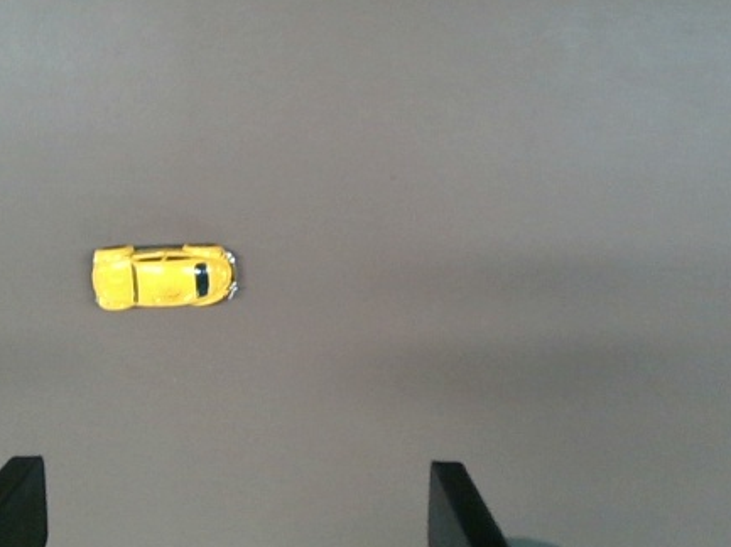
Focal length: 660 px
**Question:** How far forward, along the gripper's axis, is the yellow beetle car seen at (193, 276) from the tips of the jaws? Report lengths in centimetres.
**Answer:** 31.6

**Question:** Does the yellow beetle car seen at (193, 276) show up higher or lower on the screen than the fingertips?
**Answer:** higher

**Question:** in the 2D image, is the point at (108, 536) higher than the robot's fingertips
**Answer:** no

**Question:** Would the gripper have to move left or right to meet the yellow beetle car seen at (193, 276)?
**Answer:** left

